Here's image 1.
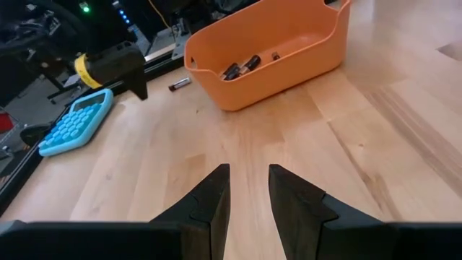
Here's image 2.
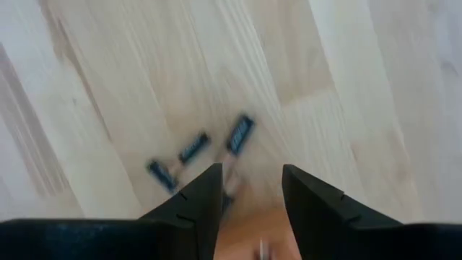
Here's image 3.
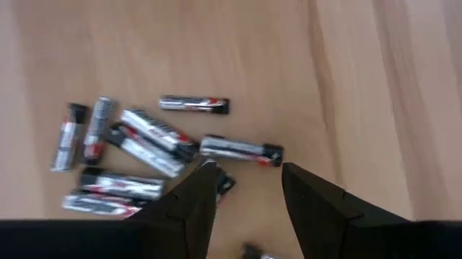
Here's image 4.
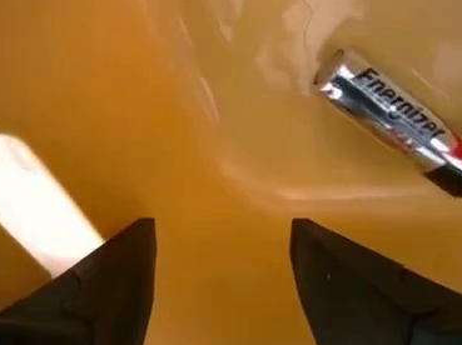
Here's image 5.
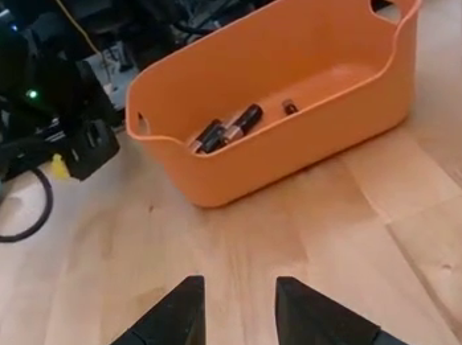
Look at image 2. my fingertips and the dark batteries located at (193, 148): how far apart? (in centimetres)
8.9 centimeters
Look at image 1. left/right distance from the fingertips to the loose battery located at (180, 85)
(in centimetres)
left by 10.8 centimeters
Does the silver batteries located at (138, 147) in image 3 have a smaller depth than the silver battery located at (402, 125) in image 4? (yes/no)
no
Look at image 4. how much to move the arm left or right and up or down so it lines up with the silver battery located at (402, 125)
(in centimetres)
right by 4.5 centimeters, up by 2.9 centimeters
